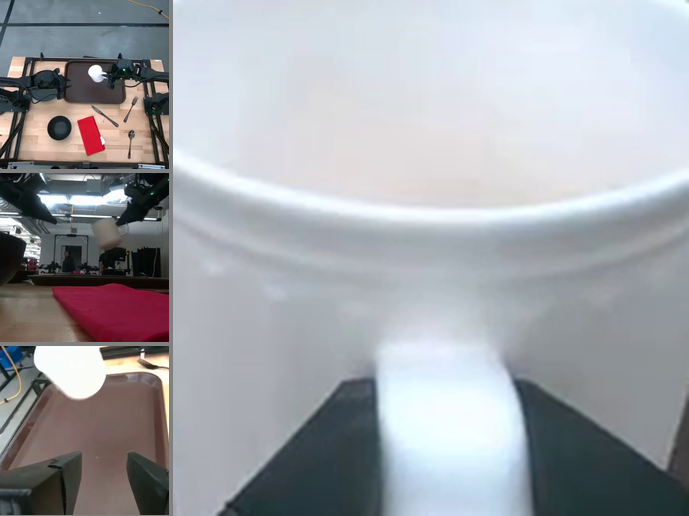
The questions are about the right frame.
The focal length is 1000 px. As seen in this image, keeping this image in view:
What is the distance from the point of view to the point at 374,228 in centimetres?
10.9

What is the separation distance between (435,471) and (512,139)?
0.094 m

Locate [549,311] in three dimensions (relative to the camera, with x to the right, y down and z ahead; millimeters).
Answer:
(13, 6, 117)

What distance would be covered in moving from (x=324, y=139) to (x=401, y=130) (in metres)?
0.014

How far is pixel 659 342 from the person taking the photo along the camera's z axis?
0.131m

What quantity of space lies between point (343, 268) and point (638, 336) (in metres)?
0.040

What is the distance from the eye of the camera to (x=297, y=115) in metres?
0.166

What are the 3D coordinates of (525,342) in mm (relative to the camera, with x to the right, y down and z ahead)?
(11, 10, 118)

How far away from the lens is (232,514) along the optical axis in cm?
7.4

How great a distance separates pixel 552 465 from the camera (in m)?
0.088

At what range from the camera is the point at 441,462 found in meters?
0.090

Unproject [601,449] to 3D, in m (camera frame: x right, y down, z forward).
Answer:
(0.015, 0.017, 0.090)

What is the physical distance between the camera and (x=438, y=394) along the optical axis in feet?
0.329

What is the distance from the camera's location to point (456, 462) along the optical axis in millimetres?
91

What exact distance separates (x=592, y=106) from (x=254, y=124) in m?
0.056

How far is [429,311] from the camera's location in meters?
0.113

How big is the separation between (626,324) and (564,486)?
0.044m
